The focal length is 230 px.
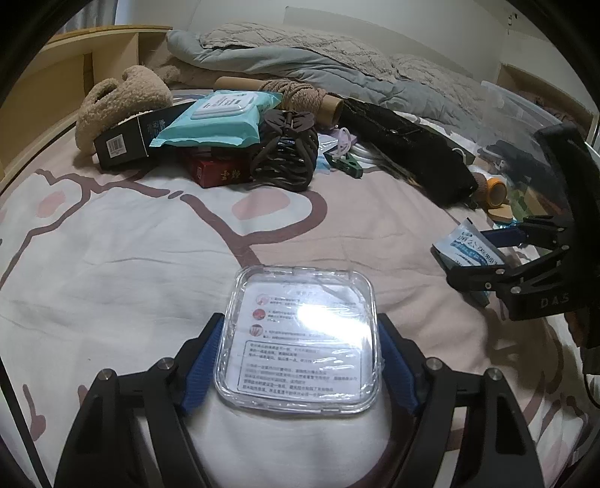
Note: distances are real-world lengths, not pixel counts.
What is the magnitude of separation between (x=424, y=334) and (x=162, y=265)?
0.155 meters

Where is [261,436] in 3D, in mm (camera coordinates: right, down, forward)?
(-14, 71, 71)

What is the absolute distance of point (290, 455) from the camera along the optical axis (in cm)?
6.6

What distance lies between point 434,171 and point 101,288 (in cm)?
31.3

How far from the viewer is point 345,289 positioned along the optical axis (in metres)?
0.118

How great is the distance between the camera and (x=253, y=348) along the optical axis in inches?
3.73

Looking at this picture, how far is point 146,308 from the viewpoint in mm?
100

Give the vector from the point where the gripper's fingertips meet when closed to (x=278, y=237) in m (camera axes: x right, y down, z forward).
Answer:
(-0.012, -0.047, 0.017)

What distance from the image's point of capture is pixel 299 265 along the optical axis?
13.3 centimetres

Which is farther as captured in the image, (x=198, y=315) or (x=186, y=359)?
(x=198, y=315)

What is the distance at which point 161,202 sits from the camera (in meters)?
0.159

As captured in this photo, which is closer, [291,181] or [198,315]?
[198,315]

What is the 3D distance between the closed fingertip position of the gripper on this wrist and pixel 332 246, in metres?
0.050

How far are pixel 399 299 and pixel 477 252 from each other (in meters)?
0.105

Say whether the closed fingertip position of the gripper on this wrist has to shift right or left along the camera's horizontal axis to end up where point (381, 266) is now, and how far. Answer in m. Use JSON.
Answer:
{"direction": "right", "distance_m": 0.053}

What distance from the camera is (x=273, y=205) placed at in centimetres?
17.1

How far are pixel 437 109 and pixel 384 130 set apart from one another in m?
0.631

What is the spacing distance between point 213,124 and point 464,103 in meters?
1.015

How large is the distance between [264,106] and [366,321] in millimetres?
229

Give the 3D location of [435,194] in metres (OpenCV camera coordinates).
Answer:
(0.149, -0.068, 0.211)

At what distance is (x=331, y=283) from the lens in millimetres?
120

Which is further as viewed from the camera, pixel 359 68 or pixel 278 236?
pixel 359 68

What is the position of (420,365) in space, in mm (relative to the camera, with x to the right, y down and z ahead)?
(46, 40, 71)

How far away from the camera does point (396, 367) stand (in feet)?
0.258

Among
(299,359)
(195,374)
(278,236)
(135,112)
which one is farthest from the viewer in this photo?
(135,112)

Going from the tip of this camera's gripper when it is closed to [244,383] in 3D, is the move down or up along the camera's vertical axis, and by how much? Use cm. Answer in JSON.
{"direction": "down", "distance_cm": 1.8}

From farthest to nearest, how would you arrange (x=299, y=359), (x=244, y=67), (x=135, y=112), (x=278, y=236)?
(x=244, y=67) → (x=135, y=112) → (x=278, y=236) → (x=299, y=359)
